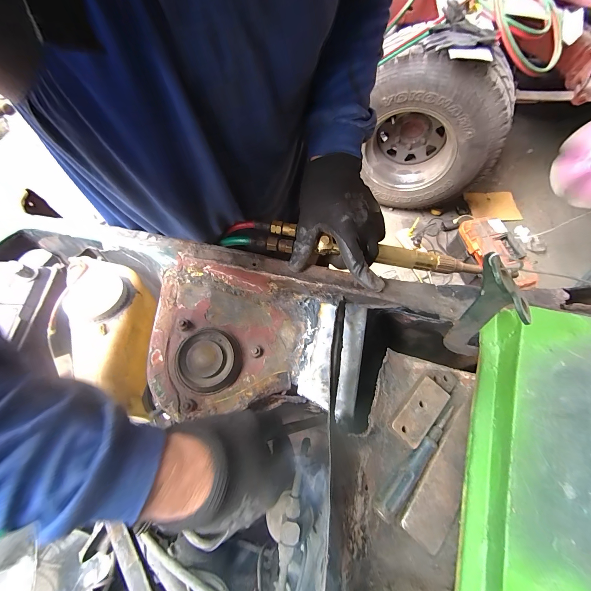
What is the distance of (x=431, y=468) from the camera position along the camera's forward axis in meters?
0.324

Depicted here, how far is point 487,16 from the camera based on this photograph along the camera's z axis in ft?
3.087

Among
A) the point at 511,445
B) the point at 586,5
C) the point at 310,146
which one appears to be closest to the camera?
the point at 511,445

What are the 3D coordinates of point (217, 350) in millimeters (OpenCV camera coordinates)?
(-90, 64, 315)

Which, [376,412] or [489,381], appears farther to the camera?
[376,412]

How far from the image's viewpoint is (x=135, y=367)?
1.199ft

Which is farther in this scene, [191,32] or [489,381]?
[489,381]

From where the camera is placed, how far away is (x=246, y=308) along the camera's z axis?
0.363m

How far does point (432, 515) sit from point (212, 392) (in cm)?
28.4

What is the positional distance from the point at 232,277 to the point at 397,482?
1.047 ft

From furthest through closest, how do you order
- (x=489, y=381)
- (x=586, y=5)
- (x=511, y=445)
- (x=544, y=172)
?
(x=544, y=172), (x=586, y=5), (x=489, y=381), (x=511, y=445)

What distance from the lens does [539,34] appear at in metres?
1.020

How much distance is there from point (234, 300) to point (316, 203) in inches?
6.54

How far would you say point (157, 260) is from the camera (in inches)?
15.22

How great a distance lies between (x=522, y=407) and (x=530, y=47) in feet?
5.107

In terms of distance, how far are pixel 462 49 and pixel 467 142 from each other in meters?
0.328

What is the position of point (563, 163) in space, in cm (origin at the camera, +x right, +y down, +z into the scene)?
(106.6, -52.6, 107.7)

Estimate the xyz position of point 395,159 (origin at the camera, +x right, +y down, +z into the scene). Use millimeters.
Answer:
(534, -724, 1442)

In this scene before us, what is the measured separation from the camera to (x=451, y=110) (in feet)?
3.426

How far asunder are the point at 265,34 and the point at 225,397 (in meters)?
0.335

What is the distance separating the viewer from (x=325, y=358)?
0.355 meters

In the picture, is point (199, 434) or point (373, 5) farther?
point (373, 5)

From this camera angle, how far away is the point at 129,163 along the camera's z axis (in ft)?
0.742
